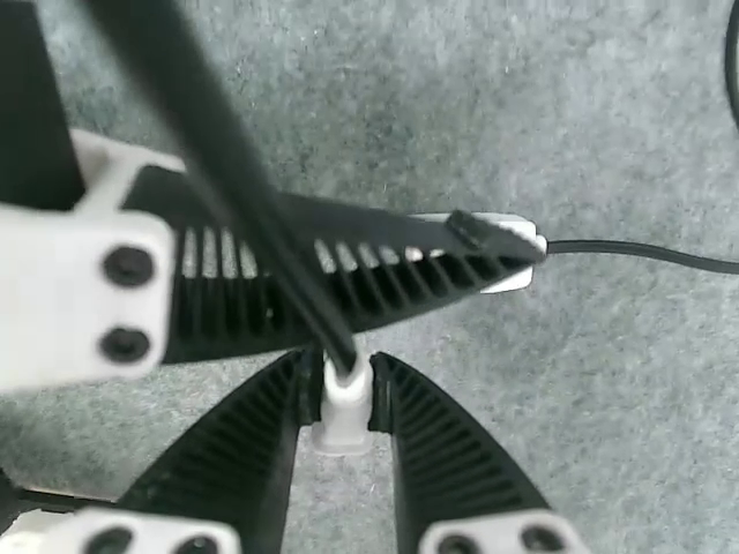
<question>What's the depth to the white plug at (343, 413)? Use cm. A rough figure will do. Spell it out.</question>
<answer>Eleven centimetres.</answer>
<question>Taking 20 centimetres as the threshold, is the spot at pixel (531, 476) beyond it from the camera? Answer yes or no.</question>
<answer>Yes.</answer>
<question>Guess how far the spot at pixel (555, 115) is from the lens. Use cm. A rough figure will do. Spell it out.</question>
<answer>Twenty-one centimetres.</answer>
<question>Does the spot at pixel (54, 479) appear closer to the camera than the spot at pixel (268, 61) in this picture? Answer yes or no.</question>
<answer>No.</answer>
<question>For this image, determine the depth of the spot at pixel (568, 128). Use cm. A rough figure will do. Spell it out.</question>
<answer>Twenty-one centimetres.</answer>
<question>Range to the spot at pixel (560, 473)? Use cm. A rough figure will do. Spell it out.</question>
<answer>Twenty-six centimetres.</answer>
<question>Depth of the spot at pixel (718, 328) from the viewer? Use cm. A rough figure will do. Spell it out.</question>
<answer>Twenty-five centimetres.</answer>
